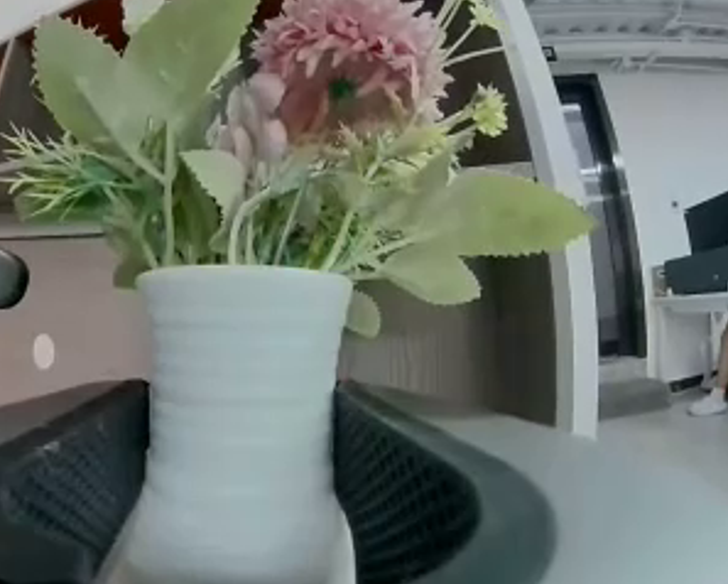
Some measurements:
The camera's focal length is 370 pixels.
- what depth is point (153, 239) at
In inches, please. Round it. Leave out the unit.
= 4
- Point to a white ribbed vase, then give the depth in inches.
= (238, 366), 3 inches
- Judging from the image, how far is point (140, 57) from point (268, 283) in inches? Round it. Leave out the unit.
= 3
